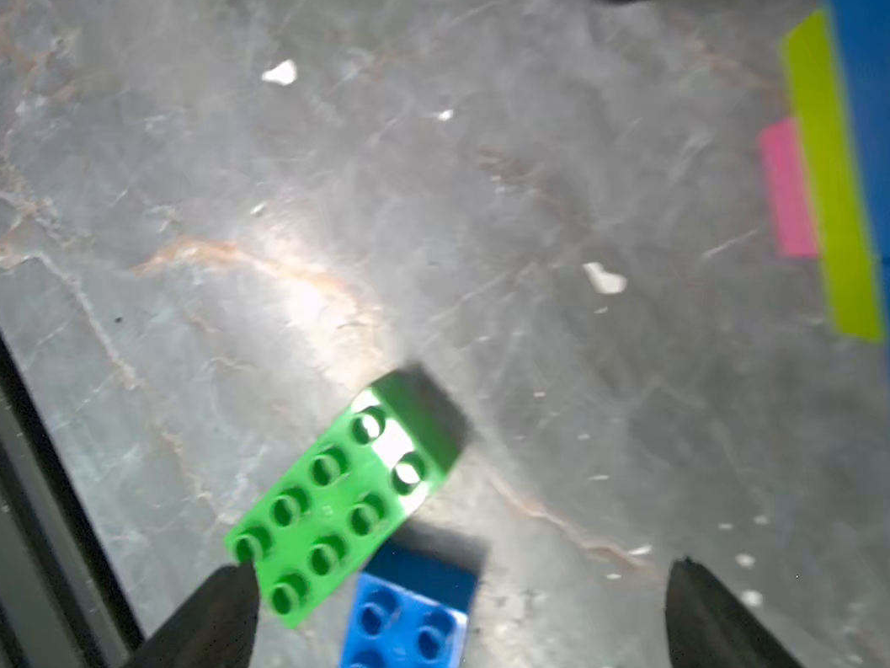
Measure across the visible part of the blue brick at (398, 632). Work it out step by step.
Physical size ≈ 3.1 cm
Endpoints: (350, 621), (462, 648)
Size in the image = √((462 - 350)² + (648 - 621)²) = 115 px
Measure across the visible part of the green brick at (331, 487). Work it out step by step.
Physical size ≈ 3.0 cm
Endpoints: (301, 458), (385, 539)
Size in the image = √((385 - 301)² + (539 - 458)²) = 117 px
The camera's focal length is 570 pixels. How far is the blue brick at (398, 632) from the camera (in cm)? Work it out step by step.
Distance = focal length × physical size / size in the image = 570 × 3.1 / 115 = 15.4 cm
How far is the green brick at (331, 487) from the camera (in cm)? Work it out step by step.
Distance = focal length × physical size / size in the image = 570 × 3.0 / 117 = 14.6 cm
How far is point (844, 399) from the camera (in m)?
0.15
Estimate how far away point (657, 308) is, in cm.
15.7
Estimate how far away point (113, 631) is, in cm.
19.2
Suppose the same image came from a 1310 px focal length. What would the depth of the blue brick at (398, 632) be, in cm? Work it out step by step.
Distance = focal length × physical size / size in the image = 1310 × 3.1 / 115 = 35.3 cm
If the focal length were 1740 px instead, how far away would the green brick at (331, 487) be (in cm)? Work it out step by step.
Distance = focal length × physical size / size in the image = 1740 × 3.0 / 117 = 44.6 cm
